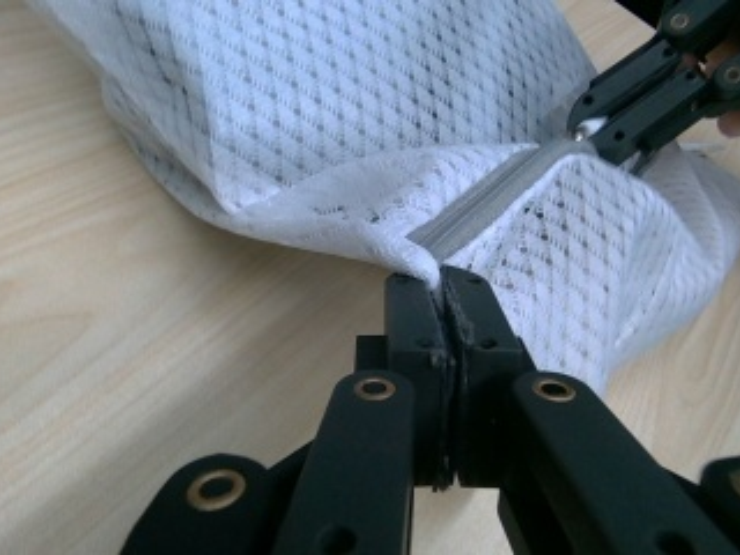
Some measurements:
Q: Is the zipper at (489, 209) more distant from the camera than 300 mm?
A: no
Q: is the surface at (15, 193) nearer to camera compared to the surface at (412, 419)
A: no
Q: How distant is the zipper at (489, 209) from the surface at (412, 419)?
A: 84 mm
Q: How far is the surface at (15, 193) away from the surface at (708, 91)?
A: 219 mm
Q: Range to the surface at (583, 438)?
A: 61 mm
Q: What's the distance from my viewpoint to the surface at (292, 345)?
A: 160 mm
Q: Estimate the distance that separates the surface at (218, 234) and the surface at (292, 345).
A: 48 mm
